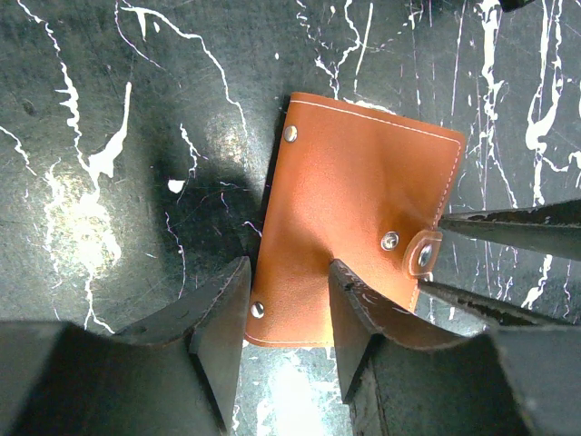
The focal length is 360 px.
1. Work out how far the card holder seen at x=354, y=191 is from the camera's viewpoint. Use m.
0.145 metres.
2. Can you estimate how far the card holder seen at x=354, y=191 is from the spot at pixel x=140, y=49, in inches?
3.7 inches.
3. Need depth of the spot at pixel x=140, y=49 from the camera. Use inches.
4.8 inches.
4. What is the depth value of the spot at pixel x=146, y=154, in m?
0.131 metres.
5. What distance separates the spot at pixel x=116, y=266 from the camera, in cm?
13.6 centimetres.
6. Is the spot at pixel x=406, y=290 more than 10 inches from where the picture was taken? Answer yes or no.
No.
